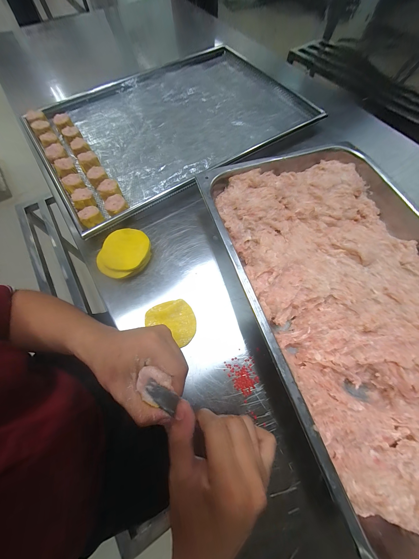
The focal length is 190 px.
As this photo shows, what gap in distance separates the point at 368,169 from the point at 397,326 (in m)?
0.288

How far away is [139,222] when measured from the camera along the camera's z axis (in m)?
0.378

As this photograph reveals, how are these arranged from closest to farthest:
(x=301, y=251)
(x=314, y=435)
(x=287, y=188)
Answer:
1. (x=314, y=435)
2. (x=301, y=251)
3. (x=287, y=188)

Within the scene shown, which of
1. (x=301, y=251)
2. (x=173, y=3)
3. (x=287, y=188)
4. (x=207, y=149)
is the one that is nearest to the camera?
(x=301, y=251)

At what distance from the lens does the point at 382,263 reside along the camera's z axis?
29.0 cm

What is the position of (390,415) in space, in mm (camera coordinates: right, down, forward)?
(221, 166, 235)

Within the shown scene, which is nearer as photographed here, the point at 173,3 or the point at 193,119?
the point at 193,119

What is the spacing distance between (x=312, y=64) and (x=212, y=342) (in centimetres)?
175.4

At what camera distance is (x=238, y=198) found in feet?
1.039

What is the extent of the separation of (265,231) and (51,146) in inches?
19.39

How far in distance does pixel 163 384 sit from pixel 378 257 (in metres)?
0.346

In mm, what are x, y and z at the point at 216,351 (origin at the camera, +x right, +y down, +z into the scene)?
(10, 108, 288)

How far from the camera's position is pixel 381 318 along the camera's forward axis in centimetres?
26.8

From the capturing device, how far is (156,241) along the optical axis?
14.16 inches

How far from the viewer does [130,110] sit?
0.511 metres

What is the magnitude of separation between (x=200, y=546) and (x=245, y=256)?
30.4cm

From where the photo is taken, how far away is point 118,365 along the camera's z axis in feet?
0.623

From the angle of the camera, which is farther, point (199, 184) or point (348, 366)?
point (199, 184)

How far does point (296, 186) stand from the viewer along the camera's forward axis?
346 mm

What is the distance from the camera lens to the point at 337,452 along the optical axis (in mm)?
211

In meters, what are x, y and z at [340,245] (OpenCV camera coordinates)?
(0.206, -0.053, 0.303)

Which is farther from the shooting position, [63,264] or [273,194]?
[63,264]

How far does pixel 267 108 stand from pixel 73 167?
50.0 centimetres
